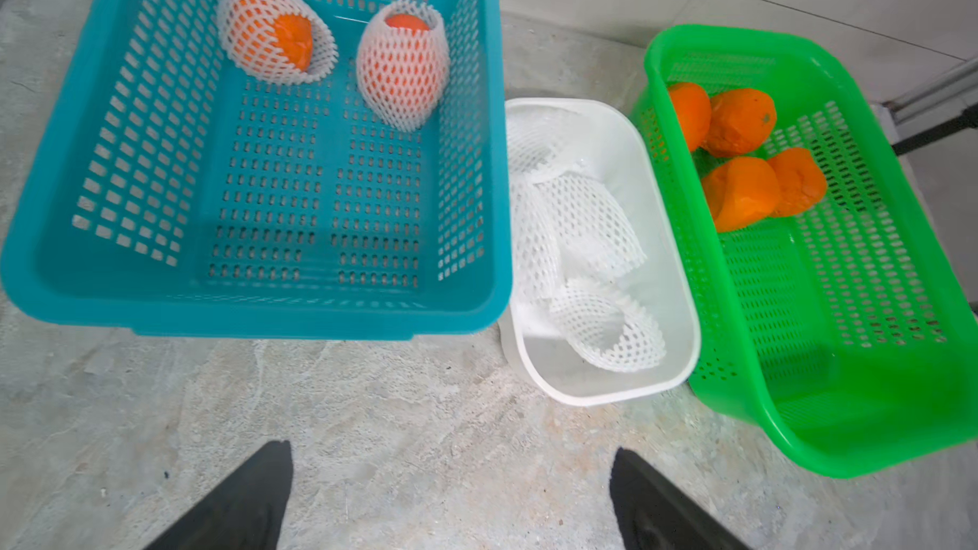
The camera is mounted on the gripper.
Question: Which side should I shove the blue basket at x=228, y=204 from, left or right, so it slides out of the frame across the closer side edge?
Answer: right

Question: Turning the camera which way, left or right, would fail to move the orange at x=739, y=186 toward the centre of the frame?
Answer: left

